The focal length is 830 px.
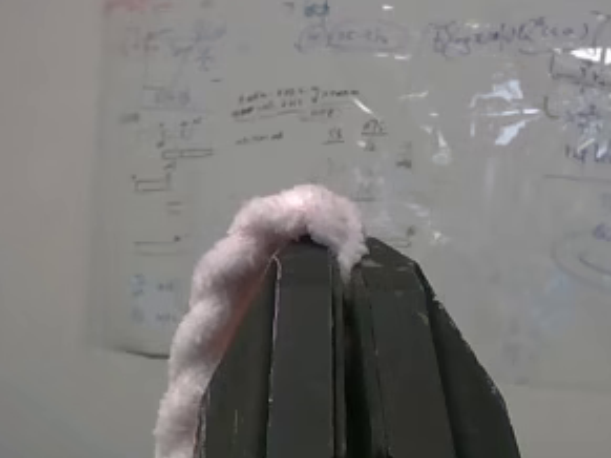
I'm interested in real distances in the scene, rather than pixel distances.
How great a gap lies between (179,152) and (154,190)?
0.08 meters

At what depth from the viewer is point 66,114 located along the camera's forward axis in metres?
1.50

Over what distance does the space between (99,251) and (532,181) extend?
74.5 cm

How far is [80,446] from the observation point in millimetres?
1456

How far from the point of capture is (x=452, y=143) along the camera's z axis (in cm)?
128.5

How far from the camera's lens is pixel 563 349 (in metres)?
1.22

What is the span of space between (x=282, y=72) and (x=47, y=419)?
75.0 centimetres

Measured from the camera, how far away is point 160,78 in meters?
1.45

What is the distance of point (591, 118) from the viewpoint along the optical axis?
1.22 m

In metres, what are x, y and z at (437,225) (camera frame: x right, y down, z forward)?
(0.200, -0.006, 1.283)

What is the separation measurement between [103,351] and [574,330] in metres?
0.78

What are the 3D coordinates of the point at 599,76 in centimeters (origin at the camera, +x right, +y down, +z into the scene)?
(42.7, -22.3, 122.3)

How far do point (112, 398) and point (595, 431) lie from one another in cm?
78.2

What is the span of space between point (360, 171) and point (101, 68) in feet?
1.73

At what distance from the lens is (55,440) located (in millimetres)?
1473

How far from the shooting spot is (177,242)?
141.5cm

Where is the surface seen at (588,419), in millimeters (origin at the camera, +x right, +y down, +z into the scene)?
(396, 265, 1198)

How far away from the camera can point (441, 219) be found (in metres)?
1.28
